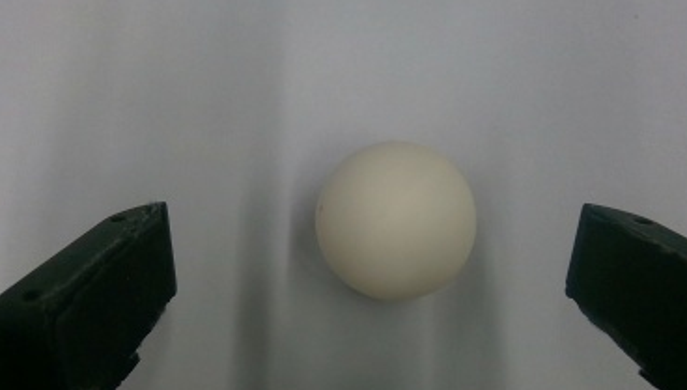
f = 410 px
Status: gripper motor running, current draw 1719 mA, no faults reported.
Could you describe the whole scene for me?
A plain, pale ball rests on a whitish-grey surface that has soft, shadowy creases. Two dark gripper fingers reach in from the lower left and right edges, open on either side of it. The lighting is rather dim and nothing else is around.
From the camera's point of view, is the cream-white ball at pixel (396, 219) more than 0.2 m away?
No.
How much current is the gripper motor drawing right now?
The gripper motor is drawing 1719 mA.
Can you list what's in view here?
I can see a cream-white ball, a pale surface beneath it, and two dark gripper fingers.
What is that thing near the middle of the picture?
It's a smooth, cream-white ball.
